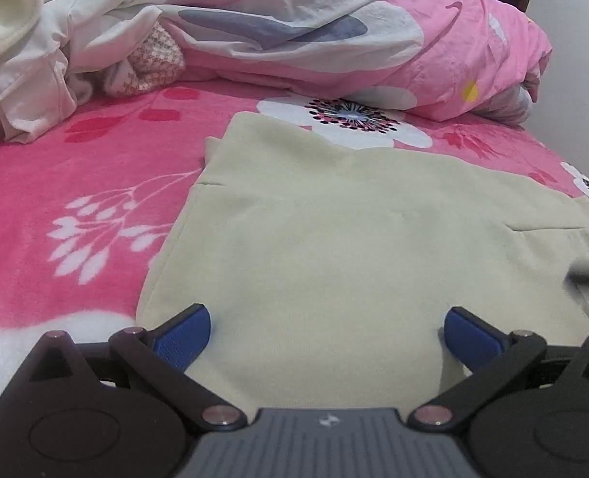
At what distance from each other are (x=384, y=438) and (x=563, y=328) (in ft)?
0.556

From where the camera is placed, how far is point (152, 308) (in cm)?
14.5

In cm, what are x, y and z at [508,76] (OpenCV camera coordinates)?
(47.1, -36.4, 64.0)

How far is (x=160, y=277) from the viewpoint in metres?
0.156

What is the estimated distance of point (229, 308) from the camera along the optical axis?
0.145 meters

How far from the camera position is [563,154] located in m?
1.318

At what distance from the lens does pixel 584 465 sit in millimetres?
35

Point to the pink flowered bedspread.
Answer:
(59, 196)

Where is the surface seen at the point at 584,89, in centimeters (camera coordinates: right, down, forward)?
(133.0, -69.4, 116.1)

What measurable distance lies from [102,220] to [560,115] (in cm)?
188.8

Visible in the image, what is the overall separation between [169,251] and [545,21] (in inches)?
85.22

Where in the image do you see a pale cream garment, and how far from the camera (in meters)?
(349, 234), 0.187 meters

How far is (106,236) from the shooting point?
181 millimetres

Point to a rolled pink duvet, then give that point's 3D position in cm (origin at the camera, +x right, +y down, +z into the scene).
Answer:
(324, 12), at (3.3, -28.9, 39.5)

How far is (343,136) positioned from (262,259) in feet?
0.909

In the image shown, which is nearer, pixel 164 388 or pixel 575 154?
pixel 164 388

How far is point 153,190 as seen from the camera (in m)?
0.227

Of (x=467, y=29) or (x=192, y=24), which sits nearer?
(x=192, y=24)

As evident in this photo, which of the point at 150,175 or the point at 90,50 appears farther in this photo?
the point at 90,50

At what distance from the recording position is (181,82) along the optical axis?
1.453 ft
